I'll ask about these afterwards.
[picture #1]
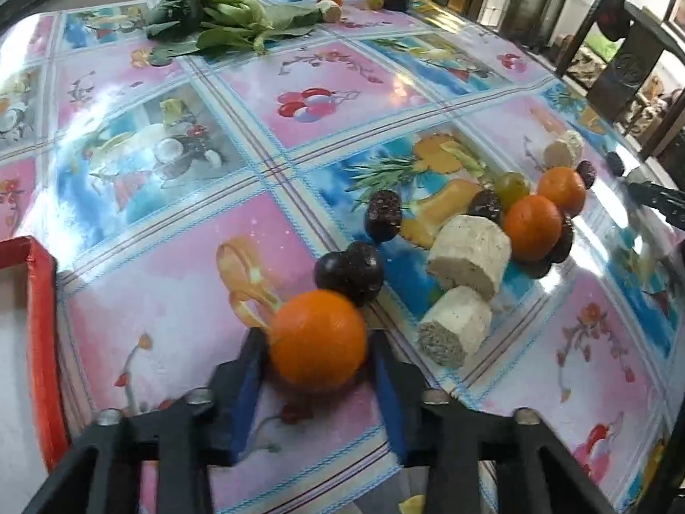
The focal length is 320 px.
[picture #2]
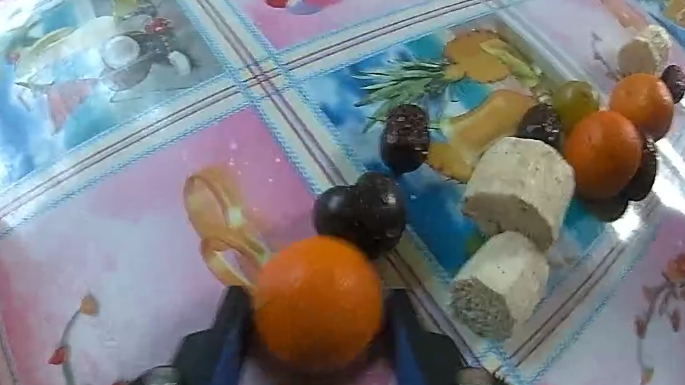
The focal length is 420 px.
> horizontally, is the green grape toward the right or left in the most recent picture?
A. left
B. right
B
